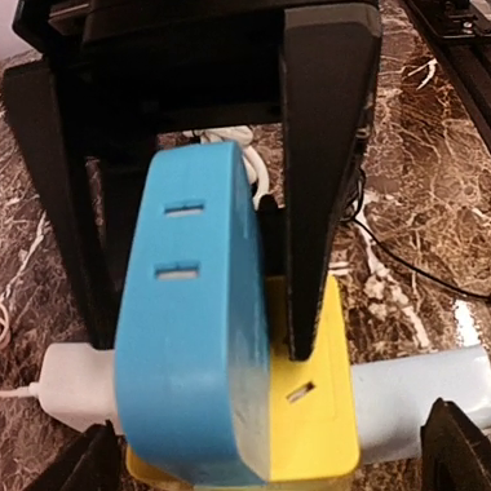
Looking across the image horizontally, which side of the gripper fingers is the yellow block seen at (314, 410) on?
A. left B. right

B

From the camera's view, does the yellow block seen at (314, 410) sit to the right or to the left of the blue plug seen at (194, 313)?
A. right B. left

A

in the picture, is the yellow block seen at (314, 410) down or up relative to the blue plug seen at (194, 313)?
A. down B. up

A

